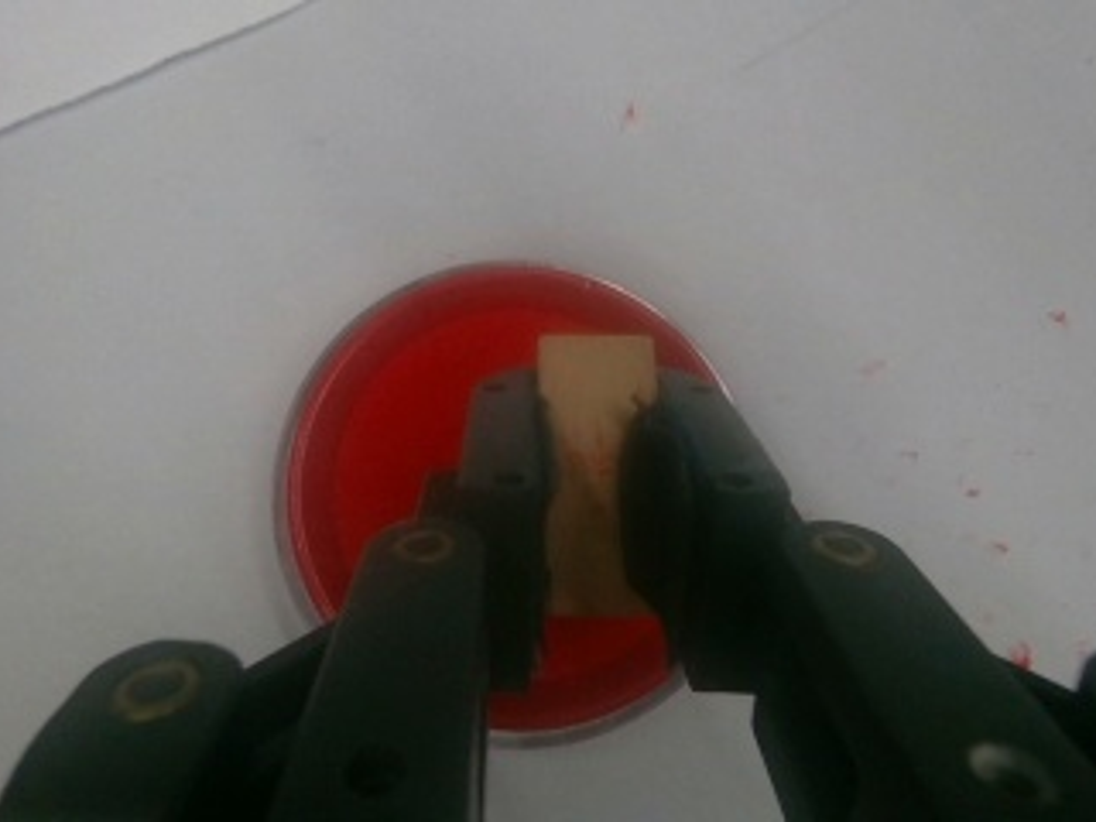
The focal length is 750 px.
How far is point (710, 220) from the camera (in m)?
0.154
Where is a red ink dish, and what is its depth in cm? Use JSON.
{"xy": [453, 330], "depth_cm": 12.8}
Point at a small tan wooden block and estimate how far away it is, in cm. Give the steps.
Position in the image: (594, 368)
Endpoints: (597, 337), (597, 614)
Size in pixels = 614 - 337 = 277 px
Actual size: about 3.5 cm
Depth = focal length * actual size / size in pixels = 750 * 3.5 / 277 = 9.5 cm
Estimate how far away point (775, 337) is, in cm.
15.0
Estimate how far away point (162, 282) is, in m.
0.138
